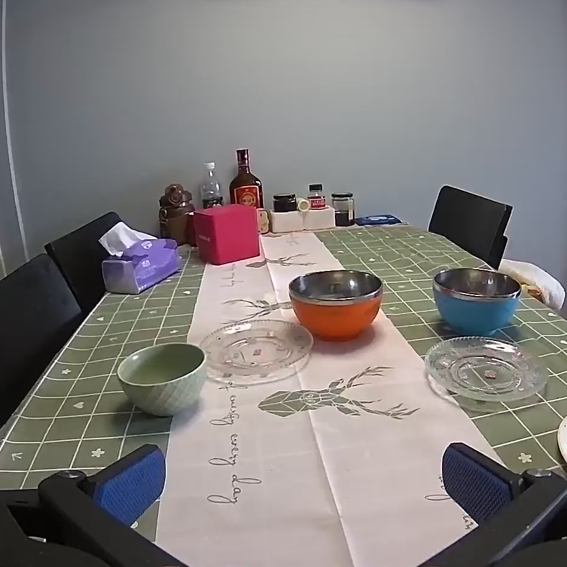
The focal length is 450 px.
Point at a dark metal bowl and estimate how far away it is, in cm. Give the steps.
Pixel: (339, 286)
Opposite edges: (289, 288), (382, 288)
Apparent size = 382 - 289 = 93 px
Physical size ~ 13.1 cm
Distance = focal length * physical size / apparent size = 450 * 13.1 / 93 = 63.4 cm
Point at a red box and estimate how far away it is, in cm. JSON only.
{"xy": [226, 232], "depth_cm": 99.6}
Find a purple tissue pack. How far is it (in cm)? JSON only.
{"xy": [146, 262], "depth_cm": 87.3}
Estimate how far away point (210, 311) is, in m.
0.749
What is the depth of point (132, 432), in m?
0.440
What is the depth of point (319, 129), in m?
1.279
